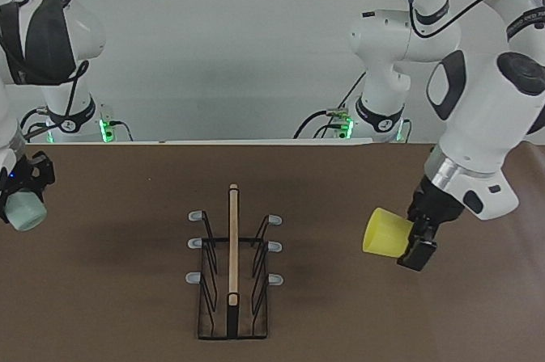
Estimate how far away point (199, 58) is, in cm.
175.8
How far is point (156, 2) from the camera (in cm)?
158.3
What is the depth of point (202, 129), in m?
2.03
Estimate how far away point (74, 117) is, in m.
1.27
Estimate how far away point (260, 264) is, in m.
1.04
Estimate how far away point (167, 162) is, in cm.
120.7
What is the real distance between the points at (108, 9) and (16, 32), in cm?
110.6
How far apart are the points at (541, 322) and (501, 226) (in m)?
0.23
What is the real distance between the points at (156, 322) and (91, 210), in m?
0.32
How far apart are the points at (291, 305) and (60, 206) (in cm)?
56.4
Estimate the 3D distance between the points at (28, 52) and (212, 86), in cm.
129.5
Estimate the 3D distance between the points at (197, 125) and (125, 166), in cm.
87.6
